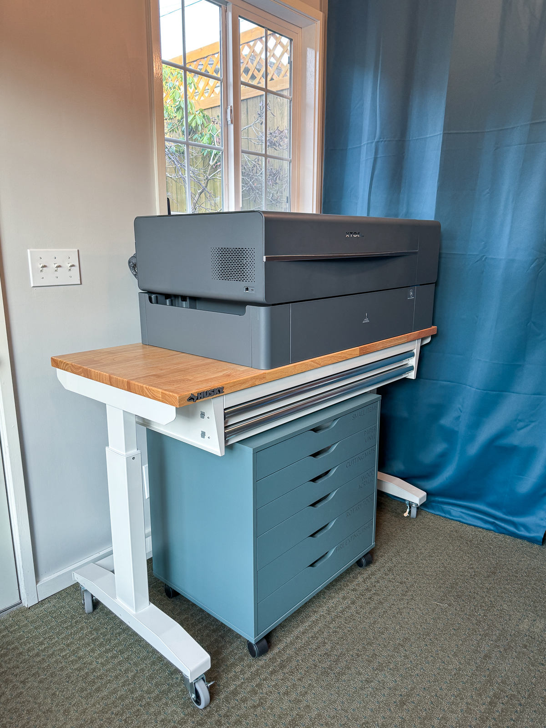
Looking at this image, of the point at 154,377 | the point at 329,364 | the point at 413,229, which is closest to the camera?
the point at 154,377

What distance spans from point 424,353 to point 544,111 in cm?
92

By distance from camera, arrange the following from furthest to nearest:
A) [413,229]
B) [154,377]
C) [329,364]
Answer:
[413,229] > [329,364] > [154,377]

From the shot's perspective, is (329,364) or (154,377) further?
(329,364)

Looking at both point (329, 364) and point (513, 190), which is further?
point (513, 190)

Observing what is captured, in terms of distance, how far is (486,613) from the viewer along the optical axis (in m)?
1.54

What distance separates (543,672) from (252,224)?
54.3 inches

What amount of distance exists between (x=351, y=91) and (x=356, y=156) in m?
0.25

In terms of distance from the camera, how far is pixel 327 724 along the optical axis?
117 centimetres

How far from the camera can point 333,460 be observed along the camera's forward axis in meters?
1.51

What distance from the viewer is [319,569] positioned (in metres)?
1.52

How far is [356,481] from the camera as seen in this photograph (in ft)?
5.36

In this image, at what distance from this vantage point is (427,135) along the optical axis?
187cm

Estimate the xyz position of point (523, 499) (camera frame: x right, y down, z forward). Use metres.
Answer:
(0.96, 0.52, 1.91)

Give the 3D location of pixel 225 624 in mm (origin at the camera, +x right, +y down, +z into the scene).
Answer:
(-131, 724, 1388)

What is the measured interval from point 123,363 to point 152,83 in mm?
905

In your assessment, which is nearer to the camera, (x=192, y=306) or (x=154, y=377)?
(x=154, y=377)

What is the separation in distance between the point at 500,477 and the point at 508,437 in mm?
170

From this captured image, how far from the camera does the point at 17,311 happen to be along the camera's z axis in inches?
53.4

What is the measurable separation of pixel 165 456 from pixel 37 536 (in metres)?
0.48

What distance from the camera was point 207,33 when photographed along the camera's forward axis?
1802mm

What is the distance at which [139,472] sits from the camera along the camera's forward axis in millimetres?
1246

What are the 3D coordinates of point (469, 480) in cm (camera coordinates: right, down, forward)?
(80, 48, 203)
